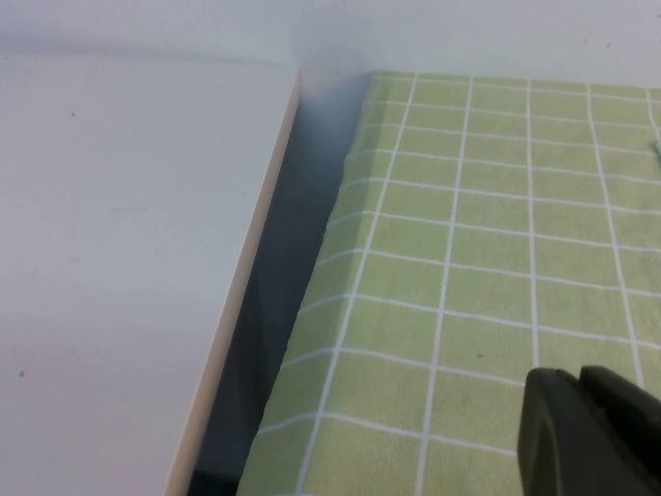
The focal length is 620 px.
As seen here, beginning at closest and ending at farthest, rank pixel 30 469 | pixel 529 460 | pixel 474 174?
pixel 529 460 < pixel 30 469 < pixel 474 174

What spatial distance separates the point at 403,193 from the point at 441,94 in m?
0.15

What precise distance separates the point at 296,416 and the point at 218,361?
0.06 meters

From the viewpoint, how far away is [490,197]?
0.41 m

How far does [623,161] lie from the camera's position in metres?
0.45

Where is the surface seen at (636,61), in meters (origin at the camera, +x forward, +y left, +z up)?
(0.523, -0.257, 0.162)

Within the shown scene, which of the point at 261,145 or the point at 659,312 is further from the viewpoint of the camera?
the point at 261,145

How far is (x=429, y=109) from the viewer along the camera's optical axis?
0.51 meters

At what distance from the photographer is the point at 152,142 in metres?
0.47

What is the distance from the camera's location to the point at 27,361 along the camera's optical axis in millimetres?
311

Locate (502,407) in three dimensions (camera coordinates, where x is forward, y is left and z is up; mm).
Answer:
(287, -80, -69)

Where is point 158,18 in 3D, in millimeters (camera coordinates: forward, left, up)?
(564, 151, 214)

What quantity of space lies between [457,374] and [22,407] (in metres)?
0.20

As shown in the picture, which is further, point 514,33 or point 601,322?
point 514,33

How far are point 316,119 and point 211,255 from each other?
0.892 feet

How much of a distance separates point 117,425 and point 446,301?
17.7 cm

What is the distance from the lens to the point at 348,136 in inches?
24.00

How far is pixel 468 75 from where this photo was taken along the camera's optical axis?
55.2cm

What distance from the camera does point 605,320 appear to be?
1.079 feet

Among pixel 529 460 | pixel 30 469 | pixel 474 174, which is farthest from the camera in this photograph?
pixel 474 174

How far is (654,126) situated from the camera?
0.48m

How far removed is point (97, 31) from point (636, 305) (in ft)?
1.67

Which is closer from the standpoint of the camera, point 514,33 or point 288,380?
point 288,380
